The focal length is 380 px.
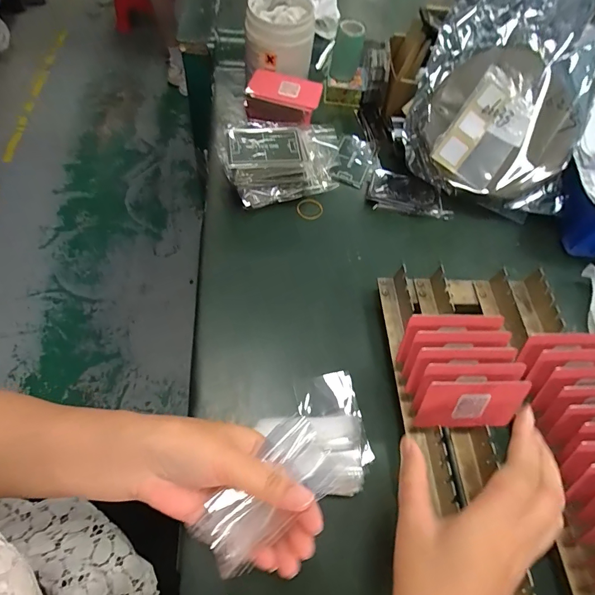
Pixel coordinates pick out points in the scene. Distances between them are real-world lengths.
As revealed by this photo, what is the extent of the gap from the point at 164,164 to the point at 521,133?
54.48 inches

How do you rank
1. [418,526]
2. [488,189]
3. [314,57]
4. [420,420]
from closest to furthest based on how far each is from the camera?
[418,526] < [420,420] < [488,189] < [314,57]

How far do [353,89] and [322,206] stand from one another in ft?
0.76

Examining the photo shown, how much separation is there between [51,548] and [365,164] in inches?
22.20

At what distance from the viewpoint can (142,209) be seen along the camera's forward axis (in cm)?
136.8

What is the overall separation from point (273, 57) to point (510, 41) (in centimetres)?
28.7

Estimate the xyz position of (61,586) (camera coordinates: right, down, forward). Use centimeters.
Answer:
(-20.5, 25.0, 30.6)

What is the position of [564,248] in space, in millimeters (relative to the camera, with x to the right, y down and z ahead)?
(334, -60, 501)

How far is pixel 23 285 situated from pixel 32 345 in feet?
0.72

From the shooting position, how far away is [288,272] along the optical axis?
445 millimetres

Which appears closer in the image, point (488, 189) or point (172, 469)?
point (172, 469)

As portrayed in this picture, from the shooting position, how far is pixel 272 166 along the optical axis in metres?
0.44

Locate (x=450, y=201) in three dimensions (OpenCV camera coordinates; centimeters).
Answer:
(19.6, -12.4, 51.3)

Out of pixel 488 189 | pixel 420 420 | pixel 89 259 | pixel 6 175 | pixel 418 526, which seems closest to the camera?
pixel 418 526

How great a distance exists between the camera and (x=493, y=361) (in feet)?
1.06

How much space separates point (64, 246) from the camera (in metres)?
1.27

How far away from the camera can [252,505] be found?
0.813ft

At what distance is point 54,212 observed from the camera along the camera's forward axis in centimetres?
135.4

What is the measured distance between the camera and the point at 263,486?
0.24 metres

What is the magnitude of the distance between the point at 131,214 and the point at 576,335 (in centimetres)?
136.5

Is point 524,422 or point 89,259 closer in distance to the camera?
point 524,422

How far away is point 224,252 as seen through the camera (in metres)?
0.45

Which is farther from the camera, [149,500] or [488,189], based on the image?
[488,189]
